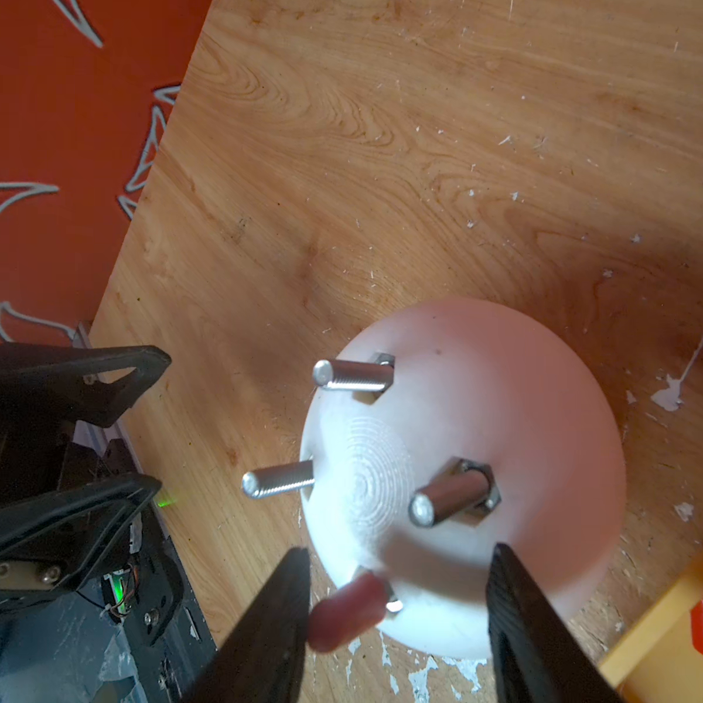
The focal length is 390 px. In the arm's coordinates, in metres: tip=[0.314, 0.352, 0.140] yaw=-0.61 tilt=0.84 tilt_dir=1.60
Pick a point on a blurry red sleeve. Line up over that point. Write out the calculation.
Blurry red sleeve: pixel (343, 610)
Going straight down, the gripper lands at: (417, 559)
Offset right in the picture ≈ -0.012 m
Offset up in the picture ≈ -0.009 m
Picture right, in the arm's axes = (cos(yaw), sin(yaw)) = (cos(-0.61), sin(-0.61)) = (0.820, -0.573)
Picture up, in the arm's axes = (-sin(yaw), cos(yaw)) = (0.573, 0.820)
Move = offset right * picture right + offset up * picture up = -0.012 * (0.820, -0.573) + (-0.009) * (0.573, 0.820) = (-0.015, -0.001) m
New position = tip + move = (0.314, 0.352) + (-0.015, -0.001) = (0.299, 0.351) m
Distance to move = sqrt((-0.015)^2 + (-0.001)^2) = 0.015 m
Already lined up (within 0.02 m)? 0.015 < 0.02, so yes
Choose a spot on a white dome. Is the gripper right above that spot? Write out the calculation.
White dome: pixel (519, 426)
Going straight down, the gripper lands at: (417, 559)
Offset right in the picture ≈ 0.023 m
Offset up in the picture ≈ 0.031 m
Picture right, in the arm's axes = (cos(yaw), sin(yaw)) = (cos(-0.61), sin(-0.61)) = (0.820, -0.573)
Picture up, in the arm's axes = (-sin(yaw), cos(yaw)) = (0.573, 0.820)
Move = offset right * picture right + offset up * picture up = 0.023 * (0.820, -0.573) + 0.031 * (0.573, 0.820) = (0.037, 0.012) m
New position = tip + move = (0.314, 0.352) + (0.037, 0.012) = (0.351, 0.364) m
Distance to move = sqrt(0.037^2 + 0.012^2) = 0.039 m
Lined up (within 0.02 m)? 0.039 >= 0.02, so no
